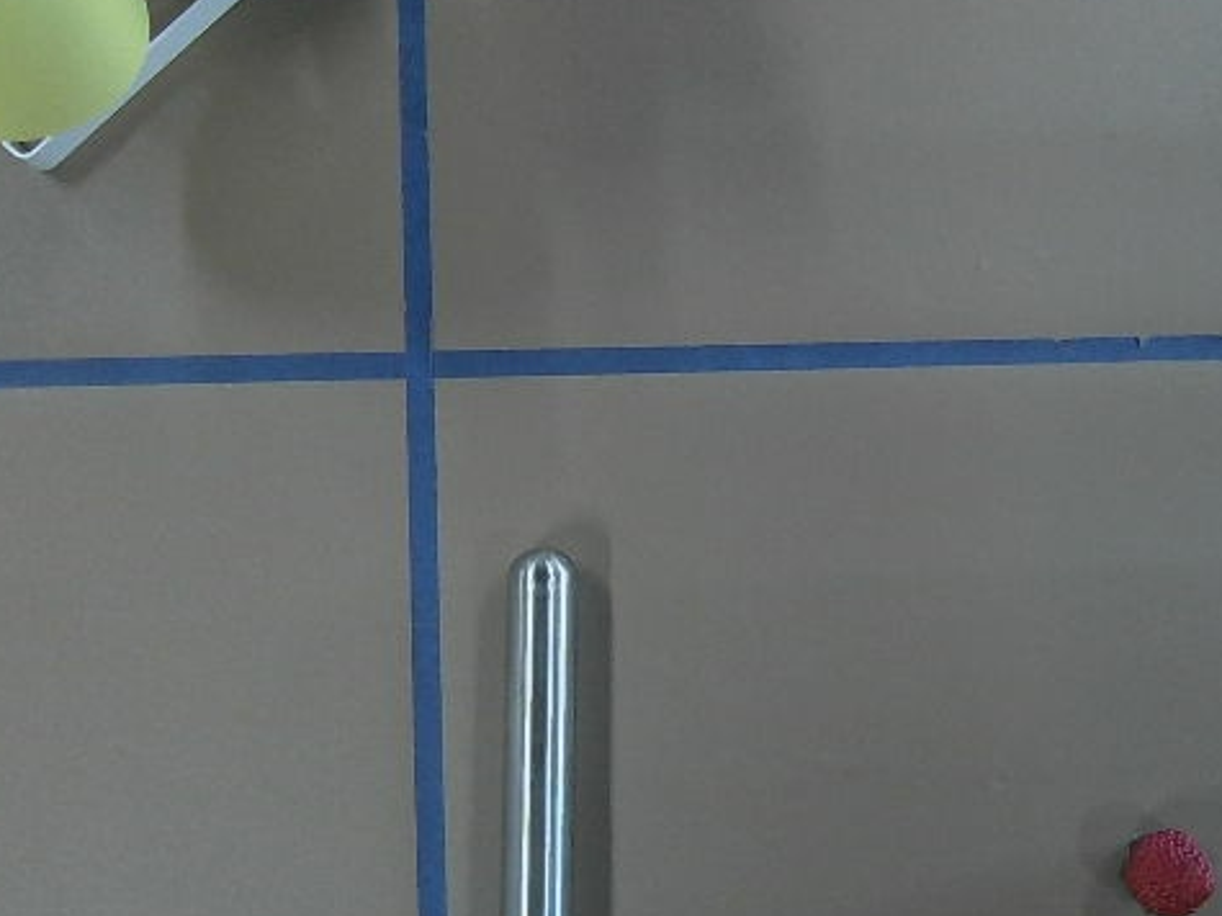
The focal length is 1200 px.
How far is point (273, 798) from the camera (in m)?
0.417
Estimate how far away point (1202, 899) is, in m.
0.415
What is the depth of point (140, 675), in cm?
41.5
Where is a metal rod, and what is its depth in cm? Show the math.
Pixel: (544, 580)
Edge pixels: (505, 809), (569, 811)
Apparent size = sqrt((569 - 505)**2 + (811 - 809)**2) = 64 px
Actual size ~ 2.2 cm
Distance from the camera = focal length * actual size / apparent size = 1200 * 2.2 / 64 = 41.2 cm
